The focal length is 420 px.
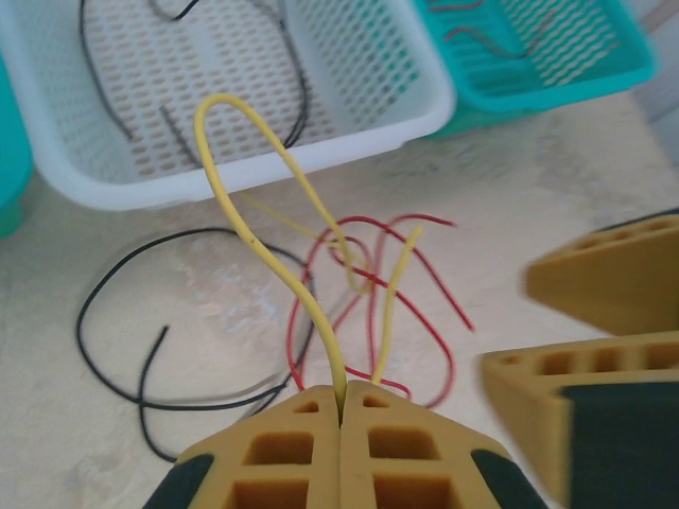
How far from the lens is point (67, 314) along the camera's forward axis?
273 mm

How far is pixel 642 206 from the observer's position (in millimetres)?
495

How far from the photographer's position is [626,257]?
15.7cm

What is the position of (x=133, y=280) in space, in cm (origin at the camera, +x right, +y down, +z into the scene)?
(-14.3, 2.0, 29.2)

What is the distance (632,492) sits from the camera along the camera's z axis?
92mm

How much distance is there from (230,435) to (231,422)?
0.239m

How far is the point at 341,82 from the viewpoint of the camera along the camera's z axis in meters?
0.372

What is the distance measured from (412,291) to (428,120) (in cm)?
14.6

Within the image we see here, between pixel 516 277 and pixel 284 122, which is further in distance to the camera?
pixel 516 277

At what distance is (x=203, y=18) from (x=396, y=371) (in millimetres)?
351

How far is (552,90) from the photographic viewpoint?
1.099 feet

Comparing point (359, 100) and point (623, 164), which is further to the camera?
point (623, 164)

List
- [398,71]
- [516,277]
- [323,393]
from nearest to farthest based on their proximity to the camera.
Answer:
1. [323,393]
2. [398,71]
3. [516,277]

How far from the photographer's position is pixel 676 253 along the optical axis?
5.81 inches

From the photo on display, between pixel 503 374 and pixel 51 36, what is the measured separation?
334 mm

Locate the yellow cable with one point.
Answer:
(290, 160)

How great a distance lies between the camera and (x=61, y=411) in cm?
25.6

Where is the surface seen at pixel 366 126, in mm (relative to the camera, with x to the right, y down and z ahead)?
(27, -109, 361)
